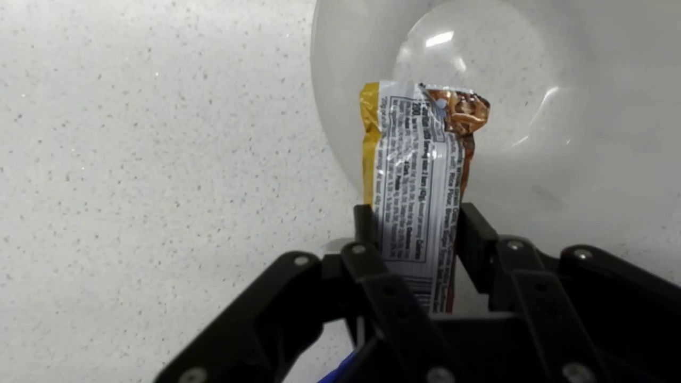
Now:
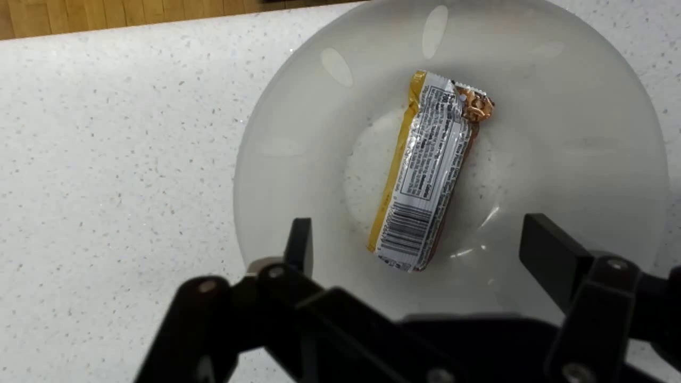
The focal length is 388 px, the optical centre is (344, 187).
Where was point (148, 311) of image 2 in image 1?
[158, 186]
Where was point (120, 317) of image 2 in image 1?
[125, 188]
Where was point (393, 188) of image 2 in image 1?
moved
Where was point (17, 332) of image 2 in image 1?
[1, 193]
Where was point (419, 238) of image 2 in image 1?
moved
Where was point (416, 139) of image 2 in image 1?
moved
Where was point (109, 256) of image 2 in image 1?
[126, 118]
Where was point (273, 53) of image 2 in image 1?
out of view
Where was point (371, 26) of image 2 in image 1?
out of view
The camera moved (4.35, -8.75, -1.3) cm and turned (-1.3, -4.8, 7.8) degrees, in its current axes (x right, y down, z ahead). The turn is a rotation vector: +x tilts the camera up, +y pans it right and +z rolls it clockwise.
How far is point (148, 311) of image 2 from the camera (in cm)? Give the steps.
In image 1: (158, 186)
Lens distortion: small
Corrected for the turn = (158, 186) rotated by (1.3, 4.8, -7.8) degrees = (197, 200)
Shift in y = 200 - 311 = -111 px
Pixels from centre = 200 - 187 = 13 px
Depth = (focal length · move down - pixels from centre · move ahead) / shift = (388 · (-8.75) - 13 · (-1.3)) / (-111) = (-3395 - (-16.9)) / (-111) = -3378.1 / (-111) = 30.4 cm
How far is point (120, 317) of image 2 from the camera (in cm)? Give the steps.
In image 1: (125, 188)
Lens distortion: small
Corrected for the turn = (125, 188) rotated by (1.3, 4.8, -7.8) degrees = (168, 206)
Shift in y = 206 - 317 = -111 px
Pixels from centre = 206 - 187 = 19 px
Depth = (focal length · move down - pixels from centre · move ahead) / shift = (388 · (-8.75) - 19 · (-1.3)) / (-111) = (-3395 - (-24.7)) / (-111) = -3370.3 / (-111) = 30.4 cm
